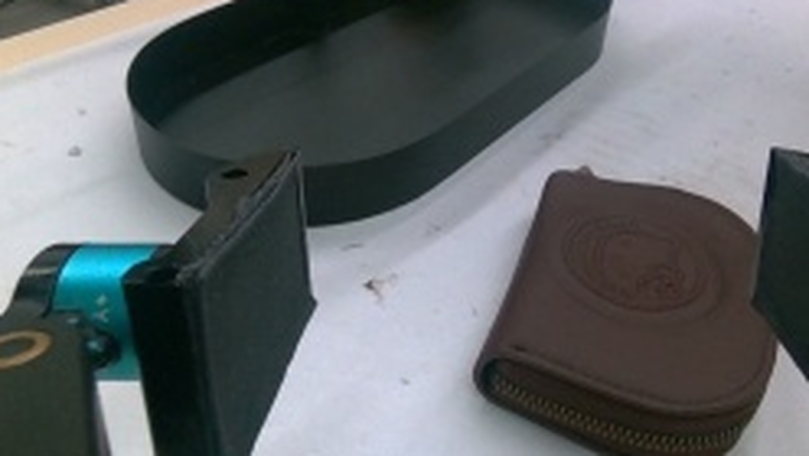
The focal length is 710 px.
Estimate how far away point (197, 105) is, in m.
0.345
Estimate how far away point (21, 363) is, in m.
0.063
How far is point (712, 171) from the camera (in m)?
0.336
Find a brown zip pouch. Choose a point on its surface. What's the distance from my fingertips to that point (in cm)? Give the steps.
Where the fingertips would meet: pixel (530, 236), depth ≈ 11.4 cm
Brown zip pouch: pixel (631, 343), depth ≈ 21.2 cm
Forward = object depth - fingertip depth = 21.2 - 11.4 = 9.8 cm
Right of the fingertips ≈ 3.9 cm
Down from the fingertips ≈ 3.9 cm
Straight-line distance = √(forward² + right² + down²) = √(9.8² + 3.9² + 3.9²) = 11.2 cm
